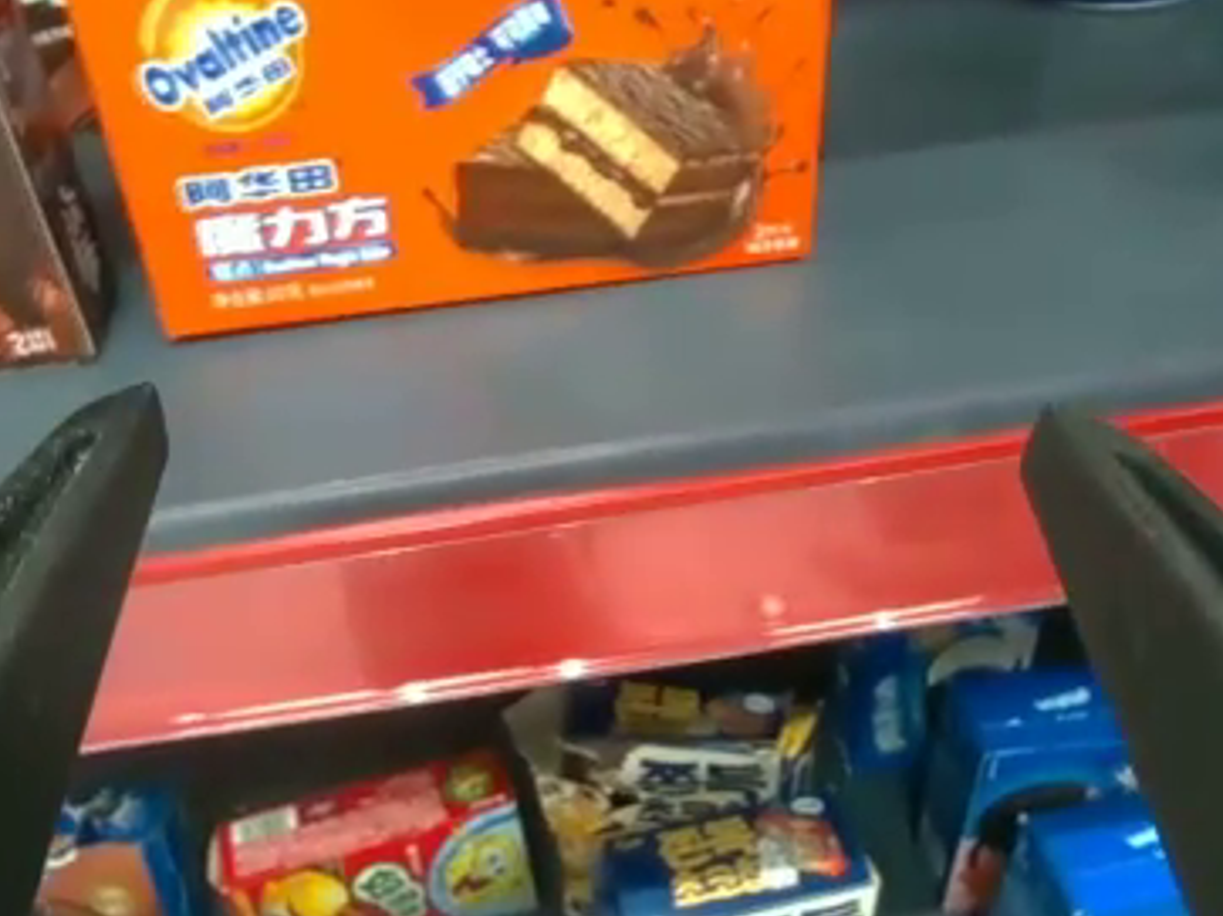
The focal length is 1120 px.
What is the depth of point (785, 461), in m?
0.249
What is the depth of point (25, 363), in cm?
29.2
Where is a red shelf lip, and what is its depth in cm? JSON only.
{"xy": [451, 603], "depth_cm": 23.8}
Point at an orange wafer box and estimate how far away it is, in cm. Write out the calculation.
Location: (457, 79)
Edges: (104, 121), (824, 29)
Span in pixels = √((824 − 104)² + (121 − 29)²) = 726 px
Actual span ≈ 17.0 cm
Depth = focal length × actual span / span in pixels = 1120 × 17.0 / 726 = 26.2 cm
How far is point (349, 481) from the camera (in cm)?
24.6
